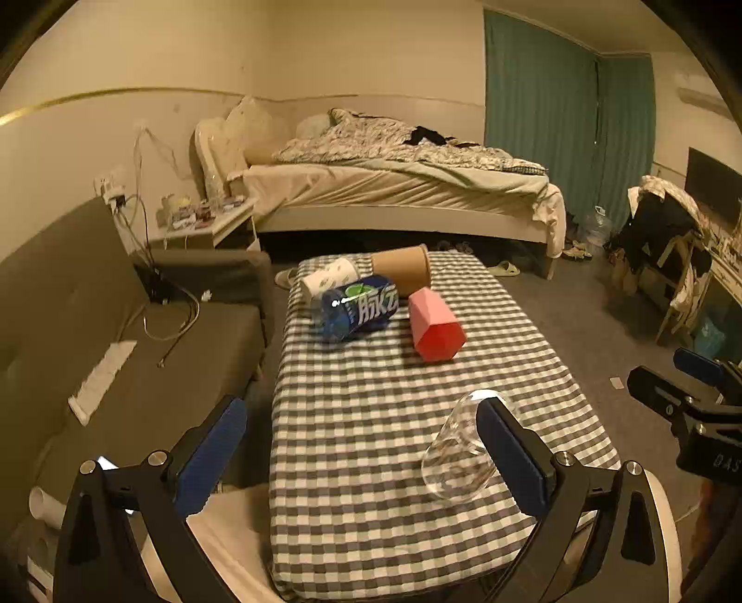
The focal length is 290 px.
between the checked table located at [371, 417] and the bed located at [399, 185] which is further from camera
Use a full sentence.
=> Between the checked table located at [371, 417] and the bed located at [399, 185], the more distant from the lens is the bed.
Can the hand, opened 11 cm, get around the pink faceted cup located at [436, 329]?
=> yes
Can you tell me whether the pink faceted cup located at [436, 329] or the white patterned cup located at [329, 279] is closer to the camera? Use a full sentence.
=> Of the pink faceted cup located at [436, 329] and the white patterned cup located at [329, 279], nearest the camera position is the pink faceted cup.
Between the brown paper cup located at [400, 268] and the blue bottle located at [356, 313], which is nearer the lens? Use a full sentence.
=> The blue bottle located at [356, 313] and the brown paper cup located at [400, 268] differ in depth, and the closer of them is the blue bottle.
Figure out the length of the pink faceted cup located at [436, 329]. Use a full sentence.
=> Tip to tip, the pink faceted cup located at [436, 329] measures about 10.8 cm.
